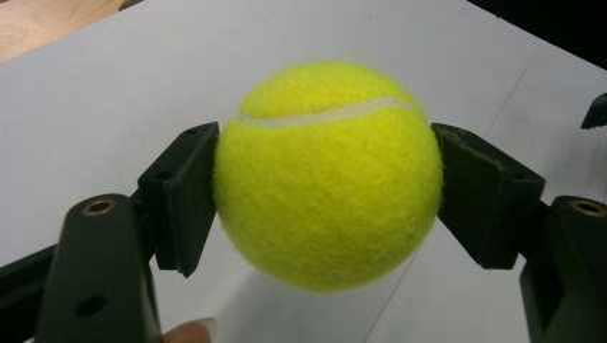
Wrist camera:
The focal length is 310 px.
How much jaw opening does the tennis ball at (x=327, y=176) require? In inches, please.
My estimate is 2.6 inches.
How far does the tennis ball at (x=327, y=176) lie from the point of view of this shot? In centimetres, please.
The camera is 7.5 centimetres from the tennis ball at (x=327, y=176).
